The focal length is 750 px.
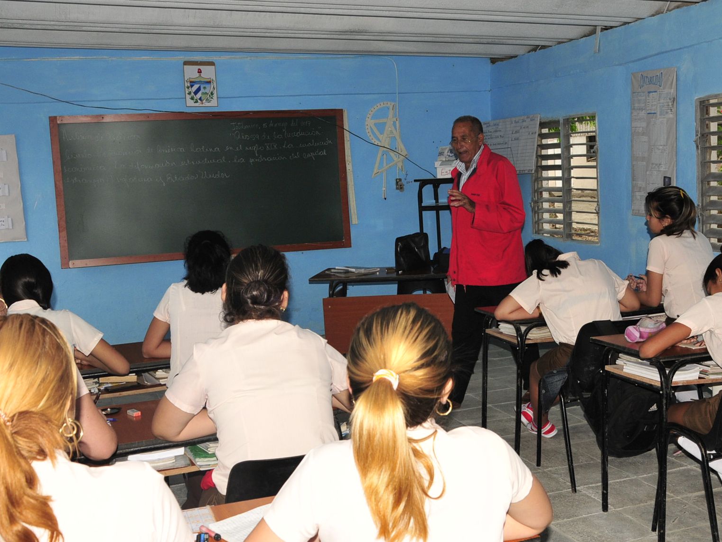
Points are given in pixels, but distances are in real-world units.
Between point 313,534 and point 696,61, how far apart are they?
14.8 feet

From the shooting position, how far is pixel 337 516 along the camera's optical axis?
134 centimetres

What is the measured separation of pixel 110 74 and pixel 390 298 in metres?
3.10

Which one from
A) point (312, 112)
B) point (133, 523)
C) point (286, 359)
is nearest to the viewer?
point (133, 523)

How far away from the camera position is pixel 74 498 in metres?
1.20

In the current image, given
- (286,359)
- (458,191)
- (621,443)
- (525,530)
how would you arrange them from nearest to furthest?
(525,530), (286,359), (621,443), (458,191)

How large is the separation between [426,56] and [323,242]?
6.83 ft

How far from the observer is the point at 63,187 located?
6264 millimetres

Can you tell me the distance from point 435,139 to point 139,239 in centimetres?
298

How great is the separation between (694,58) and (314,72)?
3.36 metres

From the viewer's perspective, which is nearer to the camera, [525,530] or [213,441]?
[525,530]

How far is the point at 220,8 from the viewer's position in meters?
4.74

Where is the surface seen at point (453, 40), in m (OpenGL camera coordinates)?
(0.76, 1.90, -6.17)

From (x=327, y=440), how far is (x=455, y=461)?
2.65ft

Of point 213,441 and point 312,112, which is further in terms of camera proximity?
point 312,112

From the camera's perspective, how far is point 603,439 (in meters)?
3.39

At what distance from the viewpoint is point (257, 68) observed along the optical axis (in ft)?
22.1

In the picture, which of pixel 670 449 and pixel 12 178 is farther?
pixel 12 178

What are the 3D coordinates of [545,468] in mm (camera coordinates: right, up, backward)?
(960, -1027, -3902)

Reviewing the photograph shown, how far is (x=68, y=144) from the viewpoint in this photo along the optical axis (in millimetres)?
6257

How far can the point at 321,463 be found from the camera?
1.35 metres

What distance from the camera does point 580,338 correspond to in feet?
11.5

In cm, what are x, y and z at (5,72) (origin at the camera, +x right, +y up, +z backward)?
(-292, 163, -608)
